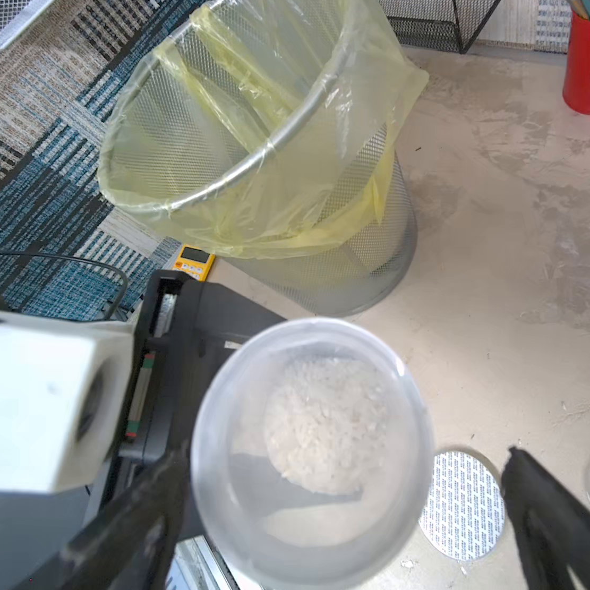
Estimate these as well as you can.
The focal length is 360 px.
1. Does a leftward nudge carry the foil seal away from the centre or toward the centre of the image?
toward the centre
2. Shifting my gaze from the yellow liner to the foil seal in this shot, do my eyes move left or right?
right
